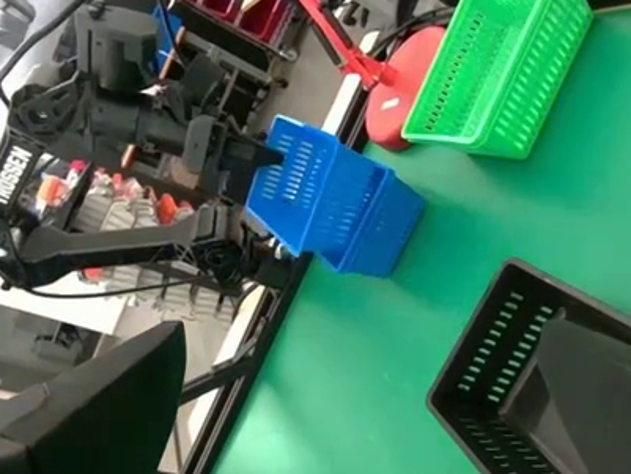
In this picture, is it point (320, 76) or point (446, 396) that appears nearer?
point (446, 396)

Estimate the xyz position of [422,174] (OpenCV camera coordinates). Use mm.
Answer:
(114, -66, 545)

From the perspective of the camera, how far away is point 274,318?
71.3 cm

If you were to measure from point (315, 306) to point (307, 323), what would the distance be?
0.95 inches

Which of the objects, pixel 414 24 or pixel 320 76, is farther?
pixel 320 76

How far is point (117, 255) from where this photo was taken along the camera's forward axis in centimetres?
66.9

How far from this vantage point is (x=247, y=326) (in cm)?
78.1

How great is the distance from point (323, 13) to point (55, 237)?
444 millimetres

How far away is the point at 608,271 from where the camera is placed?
1.048 feet

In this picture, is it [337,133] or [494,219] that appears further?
[337,133]

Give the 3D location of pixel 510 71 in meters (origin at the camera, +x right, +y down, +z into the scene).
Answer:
(0.143, -0.121, 0.377)

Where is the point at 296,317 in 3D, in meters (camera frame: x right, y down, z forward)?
(-0.025, 0.108, 0.683)

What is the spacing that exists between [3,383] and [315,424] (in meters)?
5.332

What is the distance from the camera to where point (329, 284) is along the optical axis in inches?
25.06

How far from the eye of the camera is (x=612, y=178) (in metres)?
0.342

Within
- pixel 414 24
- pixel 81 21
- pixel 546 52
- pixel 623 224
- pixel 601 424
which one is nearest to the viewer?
pixel 601 424

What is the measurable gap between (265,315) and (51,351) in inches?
195.82

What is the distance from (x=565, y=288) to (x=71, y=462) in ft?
0.858

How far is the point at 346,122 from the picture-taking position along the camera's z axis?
732 mm

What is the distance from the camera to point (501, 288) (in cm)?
31.7

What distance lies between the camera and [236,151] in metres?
0.562

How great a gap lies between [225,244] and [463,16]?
377mm

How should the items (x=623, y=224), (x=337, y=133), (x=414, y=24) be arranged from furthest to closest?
(x=337, y=133) > (x=414, y=24) > (x=623, y=224)
